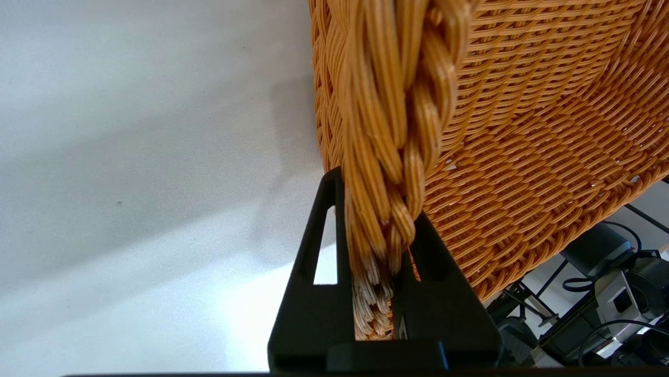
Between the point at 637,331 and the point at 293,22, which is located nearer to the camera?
the point at 293,22

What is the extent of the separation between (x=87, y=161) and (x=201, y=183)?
44 millimetres

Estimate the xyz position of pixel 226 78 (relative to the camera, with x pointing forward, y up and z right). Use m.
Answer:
(0.132, 0.045, -0.045)

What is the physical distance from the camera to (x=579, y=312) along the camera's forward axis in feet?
1.932

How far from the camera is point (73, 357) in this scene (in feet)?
0.605

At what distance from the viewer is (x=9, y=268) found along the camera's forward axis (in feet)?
0.447

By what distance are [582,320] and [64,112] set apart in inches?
29.23

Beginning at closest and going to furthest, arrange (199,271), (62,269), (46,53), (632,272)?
(46,53) < (62,269) < (199,271) < (632,272)

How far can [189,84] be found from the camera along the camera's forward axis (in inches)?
4.99

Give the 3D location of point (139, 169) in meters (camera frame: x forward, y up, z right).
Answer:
(0.138, 0.010, -0.082)

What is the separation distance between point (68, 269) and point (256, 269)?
0.097 m

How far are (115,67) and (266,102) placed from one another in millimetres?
56

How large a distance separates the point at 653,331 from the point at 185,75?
736mm

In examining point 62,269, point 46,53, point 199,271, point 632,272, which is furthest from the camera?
point 632,272

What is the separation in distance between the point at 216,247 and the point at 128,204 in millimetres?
54

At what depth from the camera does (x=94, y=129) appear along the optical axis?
120 mm

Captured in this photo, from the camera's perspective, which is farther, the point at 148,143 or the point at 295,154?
the point at 295,154

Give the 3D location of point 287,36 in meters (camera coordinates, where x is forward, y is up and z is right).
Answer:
(0.134, 0.062, -0.021)

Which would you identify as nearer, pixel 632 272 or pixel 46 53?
pixel 46 53

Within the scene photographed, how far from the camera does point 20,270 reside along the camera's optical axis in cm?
13.9

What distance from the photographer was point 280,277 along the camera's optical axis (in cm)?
23.6

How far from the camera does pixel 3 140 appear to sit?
0.109 meters

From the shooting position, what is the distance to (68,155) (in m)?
0.121
